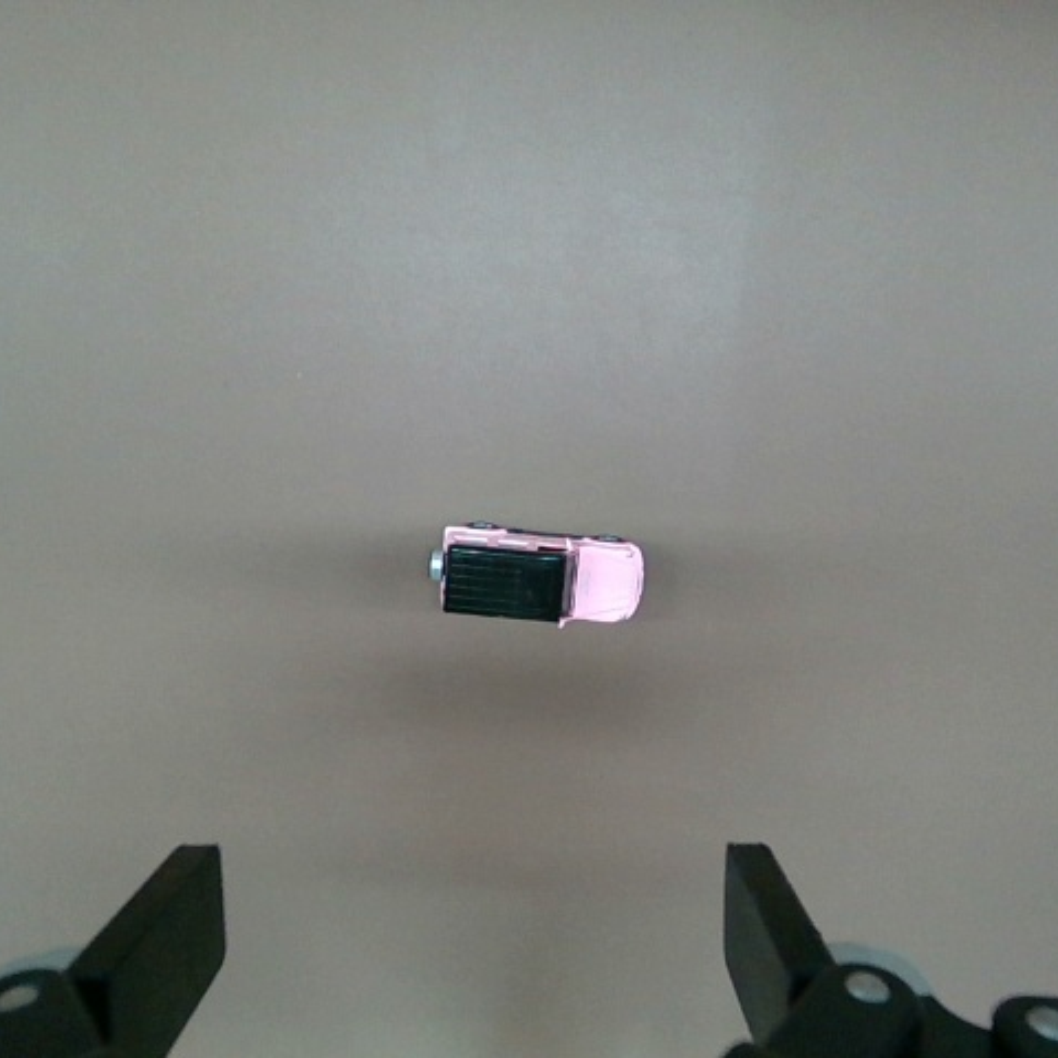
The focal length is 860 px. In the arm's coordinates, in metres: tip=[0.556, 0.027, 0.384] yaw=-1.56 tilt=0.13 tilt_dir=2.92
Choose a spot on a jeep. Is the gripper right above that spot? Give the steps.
Jeep: at (541, 580)
Going straight down, the gripper lands at: (531, 505)
Gap right in the picture: about 0.008 m
Gap up in the picture: about -0.024 m
Picture right, in the arm's axes = (cos(yaw), sin(yaw)) = (cos(-1.56), sin(-1.56)) = (0.011, -1.000)
Picture up, in the arm's axes = (-sin(yaw), cos(yaw)) = (1.000, 0.011)
Move = gap right * picture right + gap up * picture up = 0.008 * (0.011, -1.000) + (-0.024) * (1.000, 0.011) = (-0.024, -0.008) m
Target = tip + move = (0.556, 0.027) + (-0.024, -0.008) = (0.532, 0.019) m
Length of the move = sqrt((-0.024)^2 + (-0.008)^2) = 0.025 m
Lined up (within 0.02 m)? 0.025 >= 0.02, so no
